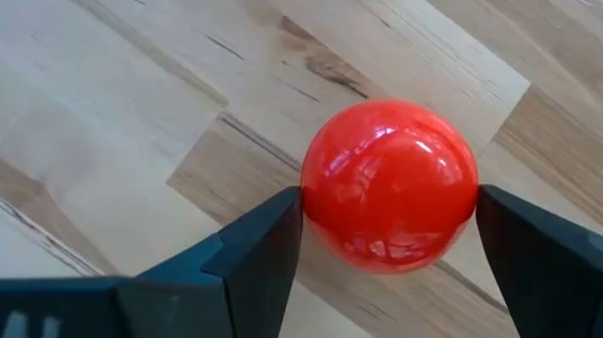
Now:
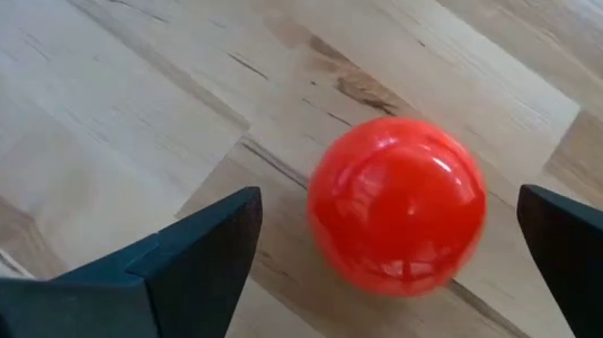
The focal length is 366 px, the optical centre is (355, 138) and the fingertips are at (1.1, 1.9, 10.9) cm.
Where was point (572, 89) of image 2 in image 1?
[523, 66]
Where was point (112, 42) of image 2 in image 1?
[96, 24]
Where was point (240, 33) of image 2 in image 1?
[215, 14]
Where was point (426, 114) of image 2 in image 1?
[387, 90]
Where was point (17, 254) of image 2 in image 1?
[33, 215]
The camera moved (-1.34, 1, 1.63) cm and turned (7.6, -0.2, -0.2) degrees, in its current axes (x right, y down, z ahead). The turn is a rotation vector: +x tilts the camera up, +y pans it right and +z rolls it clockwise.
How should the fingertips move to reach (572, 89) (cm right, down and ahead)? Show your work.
In image 1: (523, 66)
Lens distortion: small
With the camera's turn undone = (523, 66) rotated by (-7.6, 0.2, 0.2) degrees = (522, 116)
Parallax in x = 522 - 572 = -50 px
Pixels from centre = 522 - 355 = 167 px
Depth = (focal length * move right - pixels from centre * move ahead) / parallax = (366 * (-1.34) - 167 * 1.63) / (-50) = (-490.44 - 272.21) / (-50) = -762.65 / (-50) = 15.3 cm
Right of the camera = (x - centre x) * depth / focal length = (572 - 355) * 15.3 / 366 = 9.1 cm
Down from the camera = (y - centre y) * depth / focal length = (89 - 138) * 15.3 / 366 = -2.0 cm
From the fingertips = (right, down, depth) - fingertips = (9.1, -2.0, 15.3) - (1.1, 1.9, 10.9) = (8.0, -3.9, 4.4) cm
Between the fingers? no
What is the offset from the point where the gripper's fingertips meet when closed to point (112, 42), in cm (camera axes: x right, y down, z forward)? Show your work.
In image 1: (96, 24)
Lens distortion: small
With the camera's turn undone = (96, 24) rotated by (-7.6, 0.2, 0.2) degrees = (106, 75)
Parallax in y = 75 - 42 = 33 px
Pixels from centre = 75 - 138 = -63 px
Depth = (focal length * move down - pixels from centre * move ahead) / parallax = (366 * 1 - (-63) * 1.63) / 33 = (366 - (-102.69)) / 33 = 468.69 / 33 = 14.2 cm
Right of the camera: about -9.6 cm
Down from the camera: about -3.8 cm
From the fingertips = (right, down, depth) - fingertips = (-9.6, -3.8, 14.2) - (1.1, 1.9, 10.9) = (-10.7, -5.7, 3.3) cm
Between the fingers? no
